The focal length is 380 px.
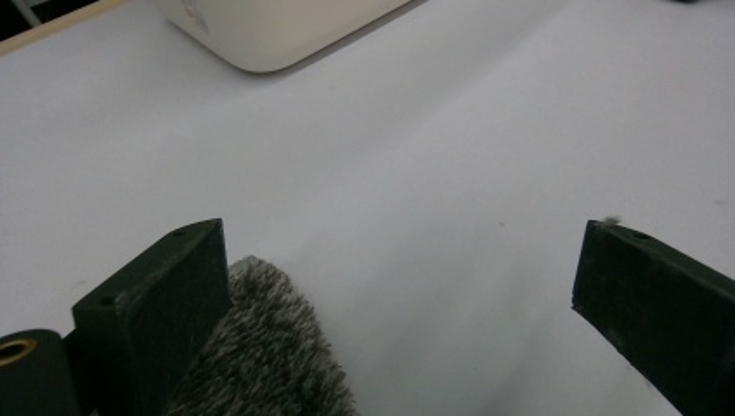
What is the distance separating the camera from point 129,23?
1.042 ft

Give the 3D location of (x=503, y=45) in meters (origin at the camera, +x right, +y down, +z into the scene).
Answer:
(0.090, -0.108, 0.248)

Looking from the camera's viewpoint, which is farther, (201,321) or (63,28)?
(63,28)

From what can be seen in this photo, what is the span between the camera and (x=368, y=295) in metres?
0.15

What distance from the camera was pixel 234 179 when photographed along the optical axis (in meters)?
0.20

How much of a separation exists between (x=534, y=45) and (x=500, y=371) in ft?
0.69

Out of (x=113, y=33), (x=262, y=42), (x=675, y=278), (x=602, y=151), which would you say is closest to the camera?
(x=675, y=278)

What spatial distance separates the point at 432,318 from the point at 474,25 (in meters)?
0.22

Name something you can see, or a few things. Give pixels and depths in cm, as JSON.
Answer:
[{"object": "grey fuzzy cloth", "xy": [260, 356], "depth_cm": 11.5}]

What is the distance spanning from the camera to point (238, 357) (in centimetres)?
10.6

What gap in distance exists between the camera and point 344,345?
139 millimetres

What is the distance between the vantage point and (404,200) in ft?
0.58

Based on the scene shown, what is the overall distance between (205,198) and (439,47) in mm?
178

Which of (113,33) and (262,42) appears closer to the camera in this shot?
(262,42)

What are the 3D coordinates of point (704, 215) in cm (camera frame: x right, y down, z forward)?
(14.3, 0.3, 15.8)

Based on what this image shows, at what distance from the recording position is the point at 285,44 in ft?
0.76

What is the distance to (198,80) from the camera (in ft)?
0.84

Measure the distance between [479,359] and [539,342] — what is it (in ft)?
0.07
